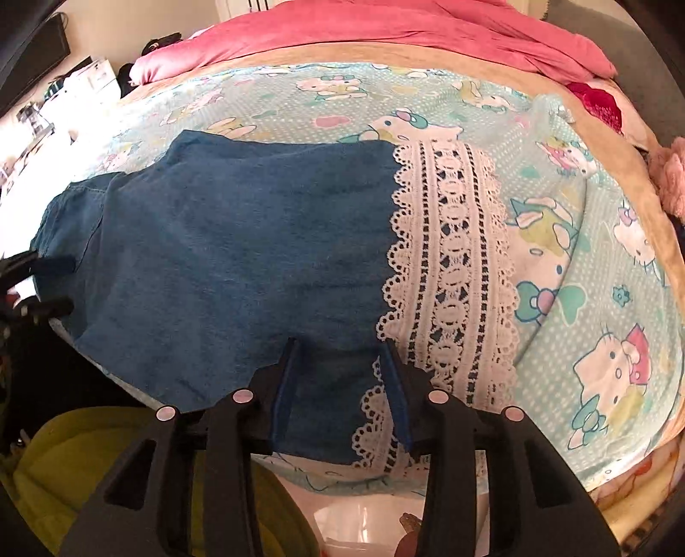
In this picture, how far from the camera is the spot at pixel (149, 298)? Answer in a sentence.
The distance between the lens and the spot at pixel (149, 298) is 13.6 centimetres.

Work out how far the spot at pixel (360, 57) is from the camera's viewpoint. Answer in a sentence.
From the look of it, the spot at pixel (360, 57) is 37.0 centimetres from the camera.

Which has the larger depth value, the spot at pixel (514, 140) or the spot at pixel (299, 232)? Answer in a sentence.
Comparing the spot at pixel (299, 232) and the spot at pixel (514, 140), the more distant object is the spot at pixel (514, 140).

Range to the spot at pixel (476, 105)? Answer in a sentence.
The distance from the camera to the spot at pixel (476, 105) is 24.0 centimetres.

